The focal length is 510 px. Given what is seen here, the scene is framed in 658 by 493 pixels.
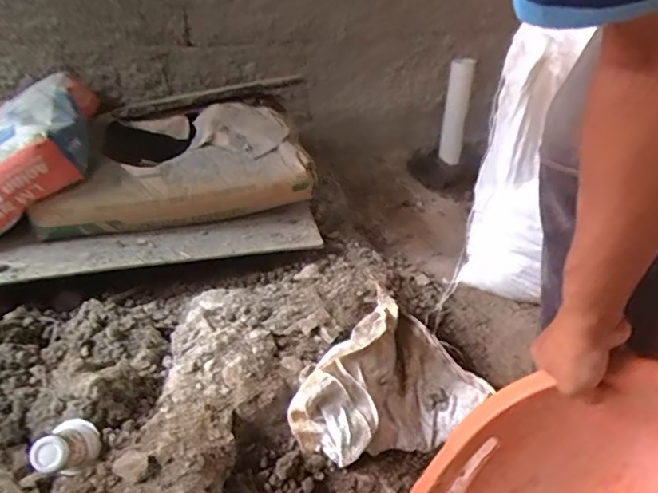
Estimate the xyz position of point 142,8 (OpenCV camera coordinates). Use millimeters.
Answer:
(-411, -524, 1105)

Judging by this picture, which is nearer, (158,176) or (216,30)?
(158,176)

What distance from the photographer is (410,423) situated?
0.737 meters

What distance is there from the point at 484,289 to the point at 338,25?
2.358 feet

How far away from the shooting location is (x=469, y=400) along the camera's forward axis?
0.755 meters

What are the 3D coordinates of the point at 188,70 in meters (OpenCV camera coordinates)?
(-0.334, -0.416, 1.192)

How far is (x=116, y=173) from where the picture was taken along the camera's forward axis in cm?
93.4

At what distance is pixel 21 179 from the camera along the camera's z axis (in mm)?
865

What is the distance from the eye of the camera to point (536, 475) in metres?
0.585

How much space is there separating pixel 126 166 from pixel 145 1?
0.410 m

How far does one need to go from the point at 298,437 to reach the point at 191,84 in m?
0.883

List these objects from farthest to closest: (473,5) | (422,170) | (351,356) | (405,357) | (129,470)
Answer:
(422,170), (473,5), (405,357), (351,356), (129,470)

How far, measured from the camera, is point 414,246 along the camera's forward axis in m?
1.191

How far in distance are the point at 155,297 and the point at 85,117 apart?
420 mm

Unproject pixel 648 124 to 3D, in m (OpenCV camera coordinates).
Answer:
(0.217, -0.083, 0.357)

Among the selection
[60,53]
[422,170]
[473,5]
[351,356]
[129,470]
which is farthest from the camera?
[422,170]

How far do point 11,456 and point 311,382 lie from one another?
0.410 m

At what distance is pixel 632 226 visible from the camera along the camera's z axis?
1.342ft

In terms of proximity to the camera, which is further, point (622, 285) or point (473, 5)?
point (473, 5)

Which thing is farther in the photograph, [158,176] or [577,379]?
[158,176]

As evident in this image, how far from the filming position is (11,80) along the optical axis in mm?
1091

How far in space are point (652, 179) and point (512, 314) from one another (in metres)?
0.624

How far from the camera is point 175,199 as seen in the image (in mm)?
943
